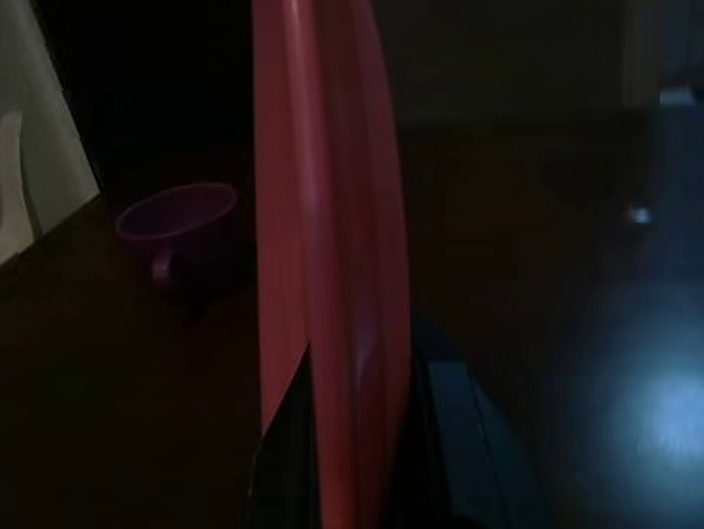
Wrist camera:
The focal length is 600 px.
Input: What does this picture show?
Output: A dimly lit dark surface with a purple cup on it, and a reddish-pink object held upright close to the camera.
Input: Report the depth value at the surface at (x=131, y=217). Answer in meters.
Output: 0.427 m
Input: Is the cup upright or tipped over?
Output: Upright
Input: Guess how far the point at (x=324, y=271) is from the lens. Answer in meters.
Output: 0.064 m
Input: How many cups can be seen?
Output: One
Input: Depth estimate for the surface at (x=328, y=403), please. Answer in meters.
Output: 0.066 m
